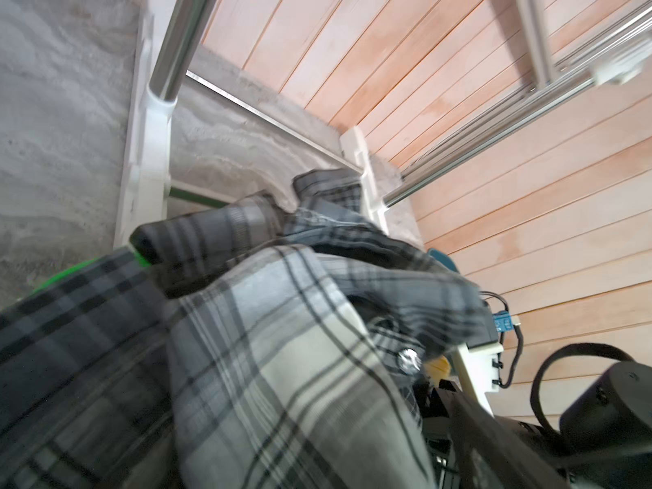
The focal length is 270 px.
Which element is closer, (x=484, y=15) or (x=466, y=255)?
(x=484, y=15)

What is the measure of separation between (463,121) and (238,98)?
0.564 m

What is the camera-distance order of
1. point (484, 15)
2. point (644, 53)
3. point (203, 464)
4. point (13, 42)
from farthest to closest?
point (484, 15) > point (644, 53) > point (13, 42) > point (203, 464)

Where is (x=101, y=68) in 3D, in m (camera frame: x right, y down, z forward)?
(-0.231, -0.170, 0.287)

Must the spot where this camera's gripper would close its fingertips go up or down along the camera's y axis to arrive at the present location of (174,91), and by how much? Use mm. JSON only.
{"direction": "up", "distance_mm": 178}

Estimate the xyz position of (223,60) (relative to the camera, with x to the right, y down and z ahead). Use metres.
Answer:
(-0.159, -0.267, 0.432)

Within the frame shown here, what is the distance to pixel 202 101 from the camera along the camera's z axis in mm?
362

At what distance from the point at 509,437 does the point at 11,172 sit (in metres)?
0.330

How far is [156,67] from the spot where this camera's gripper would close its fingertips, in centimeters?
26.5

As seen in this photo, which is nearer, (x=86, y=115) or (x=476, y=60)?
(x=86, y=115)

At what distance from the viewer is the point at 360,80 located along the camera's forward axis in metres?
0.537

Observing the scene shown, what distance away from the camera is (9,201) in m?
0.201

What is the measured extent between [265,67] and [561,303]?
2.412 ft

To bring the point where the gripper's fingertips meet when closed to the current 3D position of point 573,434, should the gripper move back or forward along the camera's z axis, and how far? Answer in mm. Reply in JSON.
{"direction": "forward", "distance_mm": 84}

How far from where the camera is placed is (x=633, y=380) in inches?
6.58

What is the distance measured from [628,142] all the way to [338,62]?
0.578m

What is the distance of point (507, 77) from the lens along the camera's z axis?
0.609 meters

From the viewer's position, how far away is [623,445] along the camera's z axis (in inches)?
5.96

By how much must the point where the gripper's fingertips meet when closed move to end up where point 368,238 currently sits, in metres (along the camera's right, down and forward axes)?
(0.022, -0.055, 0.057)

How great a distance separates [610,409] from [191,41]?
365mm

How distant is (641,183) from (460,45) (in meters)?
0.421

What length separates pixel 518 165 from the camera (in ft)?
2.141

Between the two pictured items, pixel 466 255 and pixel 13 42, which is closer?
pixel 13 42

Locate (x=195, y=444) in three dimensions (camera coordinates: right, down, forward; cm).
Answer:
(-3.5, 5.0, 7.2)

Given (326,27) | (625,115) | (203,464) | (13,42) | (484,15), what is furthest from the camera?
(625,115)

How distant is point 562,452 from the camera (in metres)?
0.181

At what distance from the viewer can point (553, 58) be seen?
0.550m
